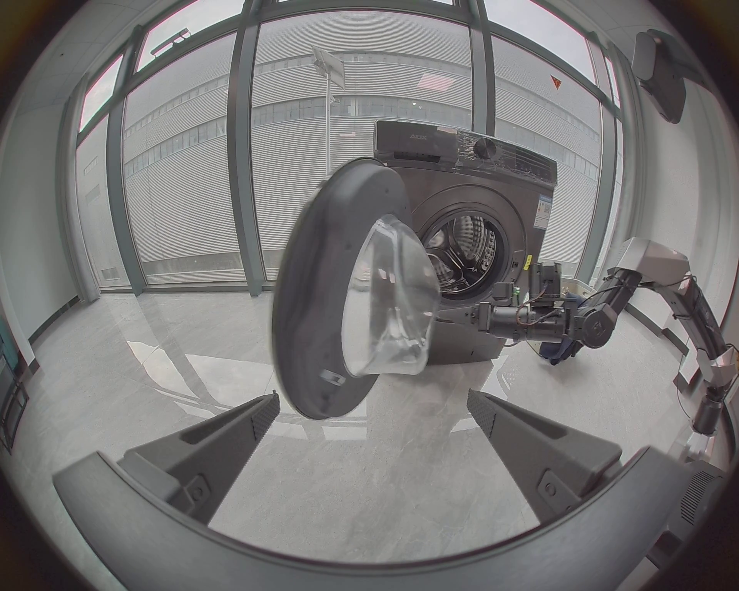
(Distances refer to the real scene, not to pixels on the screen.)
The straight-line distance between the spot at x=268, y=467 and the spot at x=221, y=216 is 148.0 centimetres.
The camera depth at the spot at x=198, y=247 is 124.6 centimetres.
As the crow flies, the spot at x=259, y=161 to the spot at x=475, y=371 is 167.1 centimetres.
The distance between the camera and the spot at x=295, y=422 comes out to 57.3 centimetres.
